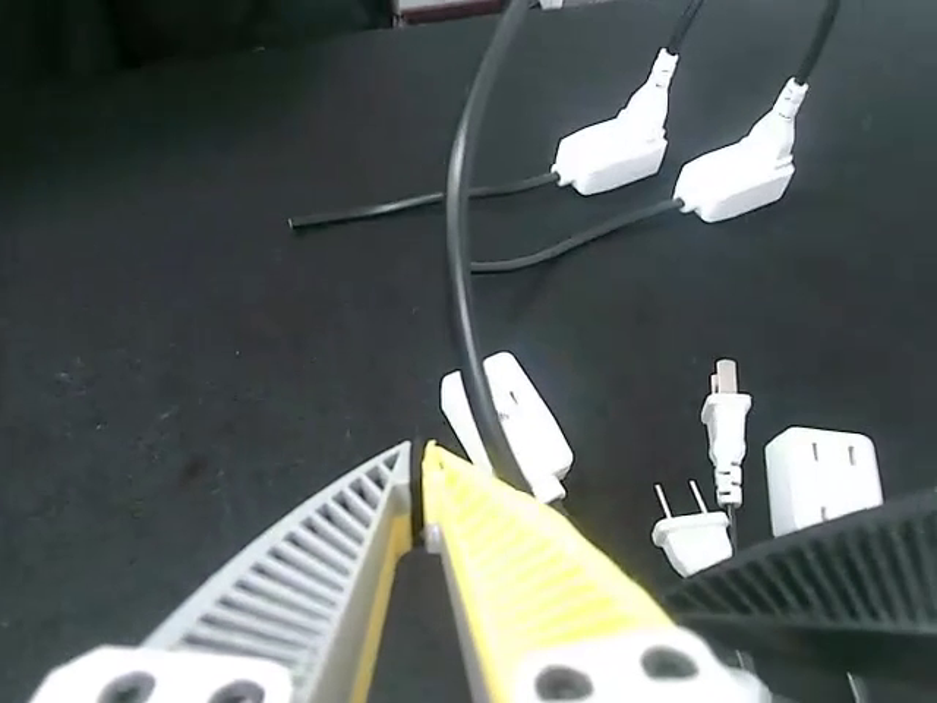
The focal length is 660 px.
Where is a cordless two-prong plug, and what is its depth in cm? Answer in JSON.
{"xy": [688, 530], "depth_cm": 21.8}
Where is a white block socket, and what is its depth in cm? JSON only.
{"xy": [820, 476], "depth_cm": 22.2}
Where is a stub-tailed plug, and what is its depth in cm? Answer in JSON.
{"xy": [722, 428], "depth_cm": 23.7}
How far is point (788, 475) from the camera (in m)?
0.23
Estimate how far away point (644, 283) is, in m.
0.29
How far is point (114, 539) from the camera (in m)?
0.22
